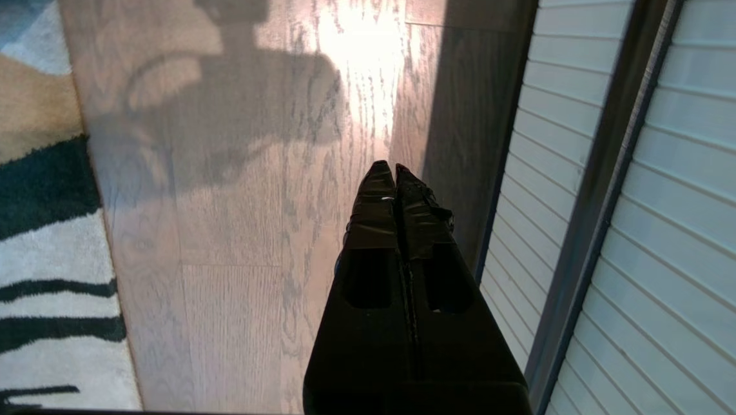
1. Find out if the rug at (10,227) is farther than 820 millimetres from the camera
No
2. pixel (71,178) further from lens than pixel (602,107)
Yes
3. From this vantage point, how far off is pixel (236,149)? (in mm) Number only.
494
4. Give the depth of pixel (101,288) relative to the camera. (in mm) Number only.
526
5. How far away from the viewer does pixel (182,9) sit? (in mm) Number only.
431
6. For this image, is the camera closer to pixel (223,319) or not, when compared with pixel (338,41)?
No
